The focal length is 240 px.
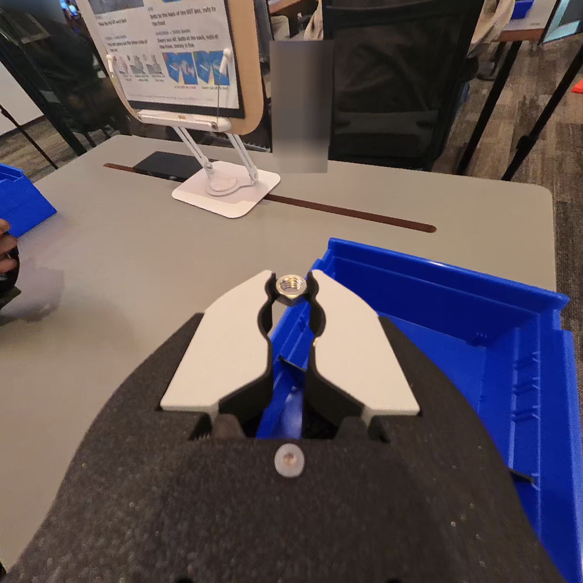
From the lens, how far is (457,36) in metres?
0.717

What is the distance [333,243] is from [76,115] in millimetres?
2713

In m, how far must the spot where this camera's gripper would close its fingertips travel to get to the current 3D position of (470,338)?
0.260

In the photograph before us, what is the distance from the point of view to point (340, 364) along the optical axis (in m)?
0.075

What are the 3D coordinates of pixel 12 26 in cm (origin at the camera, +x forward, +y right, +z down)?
(131.8, -150.5, -143.0)

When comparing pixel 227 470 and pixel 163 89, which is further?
pixel 163 89

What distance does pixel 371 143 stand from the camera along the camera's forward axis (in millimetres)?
1082

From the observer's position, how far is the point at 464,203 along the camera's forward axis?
0.428 m

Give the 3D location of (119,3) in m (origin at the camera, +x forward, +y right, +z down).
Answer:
(0.350, -0.246, -0.413)

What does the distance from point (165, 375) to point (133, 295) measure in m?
0.411

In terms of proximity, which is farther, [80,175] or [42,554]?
[80,175]

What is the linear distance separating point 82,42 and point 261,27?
70.36 inches

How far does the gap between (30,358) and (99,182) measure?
0.519 metres

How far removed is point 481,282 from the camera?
0.228 meters

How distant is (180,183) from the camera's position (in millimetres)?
606

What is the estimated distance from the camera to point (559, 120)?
72.57 inches

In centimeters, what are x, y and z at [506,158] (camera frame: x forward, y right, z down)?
(166.3, 146.3, -90.1)

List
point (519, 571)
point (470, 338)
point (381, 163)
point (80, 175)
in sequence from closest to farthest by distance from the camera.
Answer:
point (519, 571), point (470, 338), point (80, 175), point (381, 163)

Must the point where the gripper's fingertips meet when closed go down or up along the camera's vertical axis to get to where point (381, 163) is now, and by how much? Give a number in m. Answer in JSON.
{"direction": "up", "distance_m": 0.586}

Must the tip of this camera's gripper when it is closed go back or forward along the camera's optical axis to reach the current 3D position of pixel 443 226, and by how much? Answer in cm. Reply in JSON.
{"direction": "forward", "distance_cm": 26.0}

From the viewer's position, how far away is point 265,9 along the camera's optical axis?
33.30 inches

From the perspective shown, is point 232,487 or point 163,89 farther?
point 163,89

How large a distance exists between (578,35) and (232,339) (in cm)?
500.5

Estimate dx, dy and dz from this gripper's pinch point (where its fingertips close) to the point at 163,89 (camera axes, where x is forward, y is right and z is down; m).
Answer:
(0.261, -0.212, -0.325)

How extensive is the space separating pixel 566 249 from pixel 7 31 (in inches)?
121.88

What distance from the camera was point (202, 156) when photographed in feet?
1.864

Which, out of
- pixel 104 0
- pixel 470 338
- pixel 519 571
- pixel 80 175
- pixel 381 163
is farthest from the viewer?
pixel 381 163
